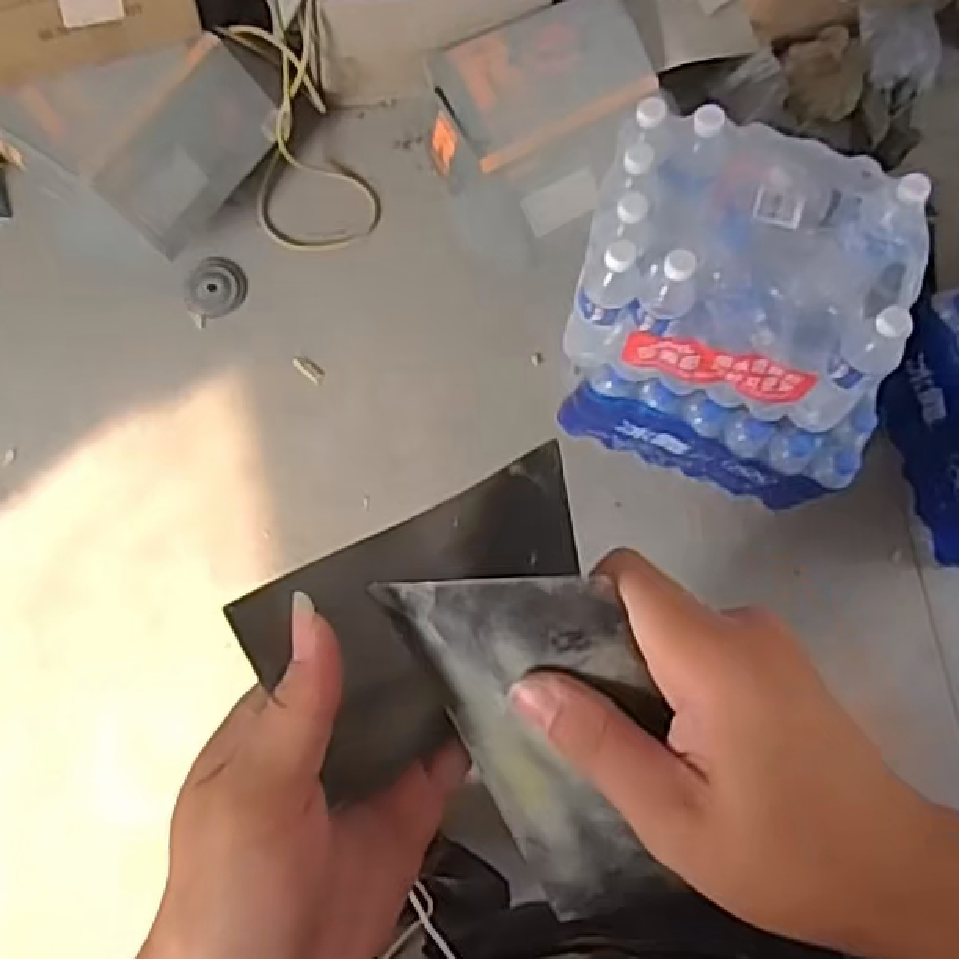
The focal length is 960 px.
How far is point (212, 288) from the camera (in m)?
1.384
